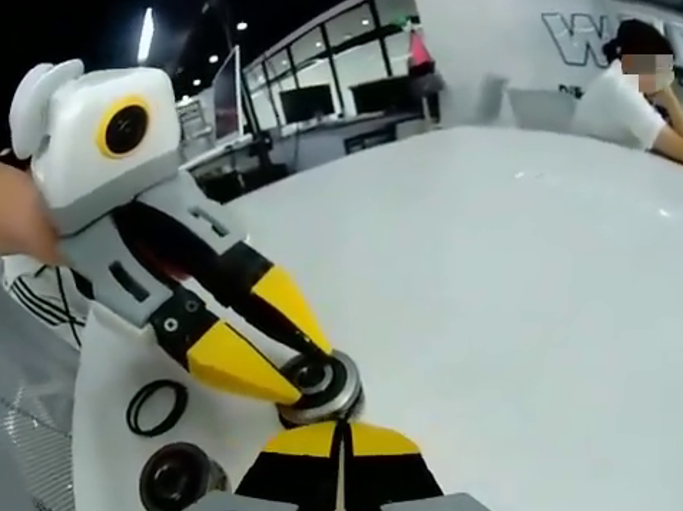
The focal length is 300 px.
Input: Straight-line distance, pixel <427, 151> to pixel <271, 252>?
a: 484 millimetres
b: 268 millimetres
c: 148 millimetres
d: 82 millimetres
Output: a
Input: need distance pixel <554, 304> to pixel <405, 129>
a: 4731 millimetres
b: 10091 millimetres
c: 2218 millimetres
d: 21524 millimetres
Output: c
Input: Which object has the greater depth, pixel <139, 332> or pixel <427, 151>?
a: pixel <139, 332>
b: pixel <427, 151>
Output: b
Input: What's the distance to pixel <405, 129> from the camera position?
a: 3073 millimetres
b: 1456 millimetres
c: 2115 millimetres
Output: c
